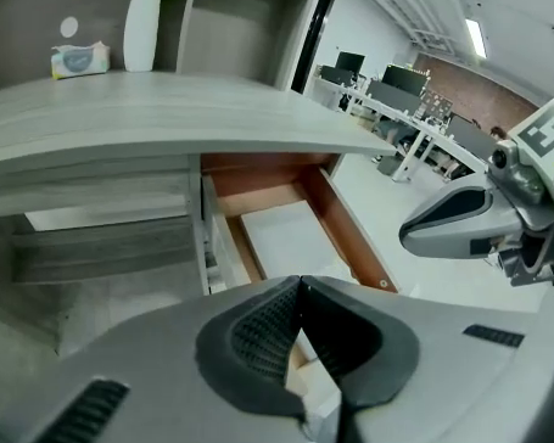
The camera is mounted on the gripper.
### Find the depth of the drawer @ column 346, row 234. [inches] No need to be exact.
11in

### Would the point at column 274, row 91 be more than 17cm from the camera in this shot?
Yes

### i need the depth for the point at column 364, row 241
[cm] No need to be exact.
25cm

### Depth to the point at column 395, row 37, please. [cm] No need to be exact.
232cm

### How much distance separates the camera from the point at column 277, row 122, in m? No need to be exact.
0.18m

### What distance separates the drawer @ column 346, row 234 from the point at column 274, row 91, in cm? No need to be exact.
34cm

